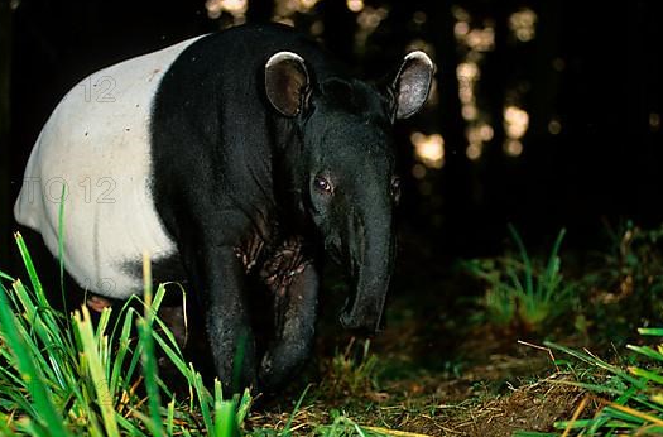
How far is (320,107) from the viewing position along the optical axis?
348 centimetres

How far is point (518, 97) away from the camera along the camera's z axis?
753 inches

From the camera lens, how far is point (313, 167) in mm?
3399

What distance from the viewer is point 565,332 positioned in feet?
18.4

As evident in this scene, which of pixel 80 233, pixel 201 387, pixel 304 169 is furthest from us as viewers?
pixel 80 233

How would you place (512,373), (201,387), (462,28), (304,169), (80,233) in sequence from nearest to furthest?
(201,387)
(304,169)
(80,233)
(512,373)
(462,28)

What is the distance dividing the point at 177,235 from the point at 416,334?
3301 mm

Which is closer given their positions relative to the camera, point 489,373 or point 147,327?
point 147,327

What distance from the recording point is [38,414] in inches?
90.5

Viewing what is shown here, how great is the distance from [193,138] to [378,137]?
857 mm

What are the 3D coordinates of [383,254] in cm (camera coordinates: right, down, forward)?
(19, 13, 313)

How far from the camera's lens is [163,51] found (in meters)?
4.27

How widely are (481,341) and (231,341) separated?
2785mm

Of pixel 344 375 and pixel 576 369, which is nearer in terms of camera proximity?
pixel 576 369

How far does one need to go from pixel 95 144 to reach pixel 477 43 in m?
14.8

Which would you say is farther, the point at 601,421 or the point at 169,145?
the point at 169,145

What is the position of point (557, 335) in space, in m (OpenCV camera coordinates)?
(1.45, 0.75, 5.60)

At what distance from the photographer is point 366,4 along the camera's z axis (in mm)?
14635

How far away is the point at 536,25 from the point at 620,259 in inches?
219

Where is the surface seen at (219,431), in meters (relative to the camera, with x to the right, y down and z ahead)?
(-0.24, 0.45, 1.83)

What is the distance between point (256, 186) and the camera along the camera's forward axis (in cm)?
369

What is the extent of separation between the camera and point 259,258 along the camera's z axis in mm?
3874

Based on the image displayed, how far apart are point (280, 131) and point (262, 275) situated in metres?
0.80
